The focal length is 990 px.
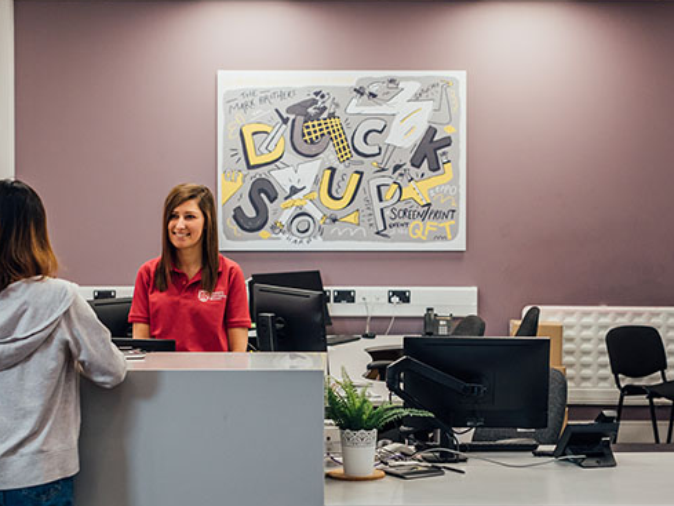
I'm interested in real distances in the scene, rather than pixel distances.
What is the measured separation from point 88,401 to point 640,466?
1.72 meters

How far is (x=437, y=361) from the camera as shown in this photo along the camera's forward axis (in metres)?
3.27

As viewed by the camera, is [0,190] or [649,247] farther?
[649,247]

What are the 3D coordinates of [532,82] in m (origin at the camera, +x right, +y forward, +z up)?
(1.33, 6.69, 1.16)

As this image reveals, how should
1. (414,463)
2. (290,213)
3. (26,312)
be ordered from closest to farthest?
(26,312) < (414,463) < (290,213)

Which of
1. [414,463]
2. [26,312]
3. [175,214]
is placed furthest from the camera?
[175,214]

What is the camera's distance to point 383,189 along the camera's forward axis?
662 cm

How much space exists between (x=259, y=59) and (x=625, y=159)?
8.44 ft

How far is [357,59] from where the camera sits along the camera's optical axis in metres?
6.66

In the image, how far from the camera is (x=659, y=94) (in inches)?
264

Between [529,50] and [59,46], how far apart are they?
318cm

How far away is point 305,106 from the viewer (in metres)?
6.64

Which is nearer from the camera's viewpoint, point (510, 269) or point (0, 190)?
point (0, 190)

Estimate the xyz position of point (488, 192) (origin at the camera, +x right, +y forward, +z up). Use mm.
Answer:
(1029, 6718, 412)

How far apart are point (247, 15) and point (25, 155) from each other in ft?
5.83

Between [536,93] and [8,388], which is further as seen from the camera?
[536,93]

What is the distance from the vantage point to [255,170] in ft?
21.9

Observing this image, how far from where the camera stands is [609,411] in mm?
6782

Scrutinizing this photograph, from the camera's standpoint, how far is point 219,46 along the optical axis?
6.69 metres

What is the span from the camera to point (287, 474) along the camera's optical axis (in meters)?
2.70

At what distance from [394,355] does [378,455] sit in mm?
2432

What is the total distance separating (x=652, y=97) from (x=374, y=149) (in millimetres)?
1936

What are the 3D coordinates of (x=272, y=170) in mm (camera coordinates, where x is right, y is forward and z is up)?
(-433, 6651, 555)
